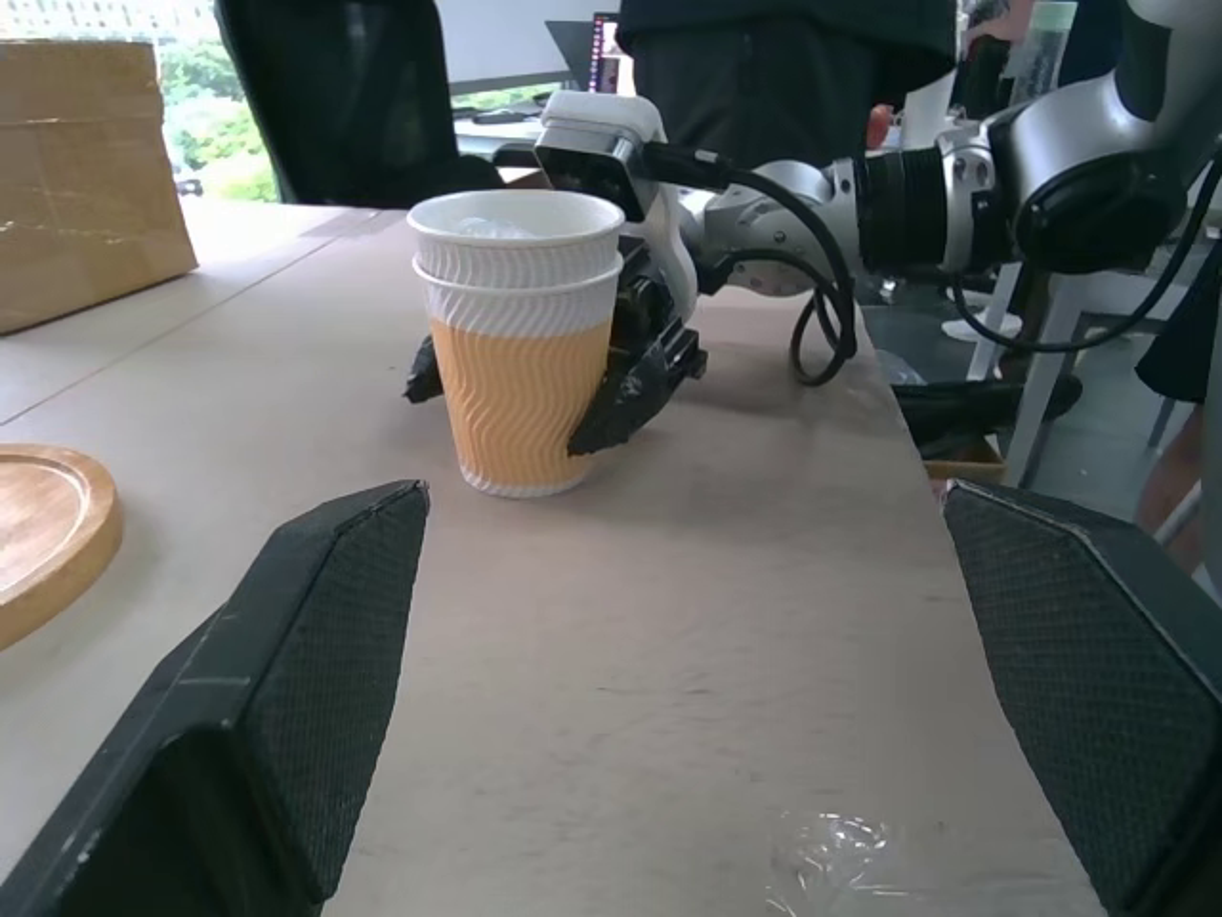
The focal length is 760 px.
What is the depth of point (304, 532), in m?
0.077
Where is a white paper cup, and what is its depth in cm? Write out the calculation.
Location: (506, 262)
Edge pixels: (419, 238), (617, 238)
Apparent size = 617 - 419 = 198 px
Physical size: about 6.4 cm
Depth = focal length * physical size / apparent size = 760 * 6.4 / 198 = 24.6 cm
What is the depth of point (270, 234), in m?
0.622
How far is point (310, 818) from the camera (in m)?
0.065
